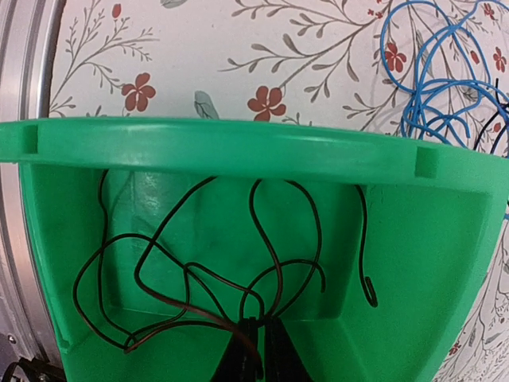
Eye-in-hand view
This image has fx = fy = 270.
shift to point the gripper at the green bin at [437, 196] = 6 cm to the right; 5 cm up.
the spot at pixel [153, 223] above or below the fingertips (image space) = Above.
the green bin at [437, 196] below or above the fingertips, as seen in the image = Above.
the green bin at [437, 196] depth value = 7 cm.
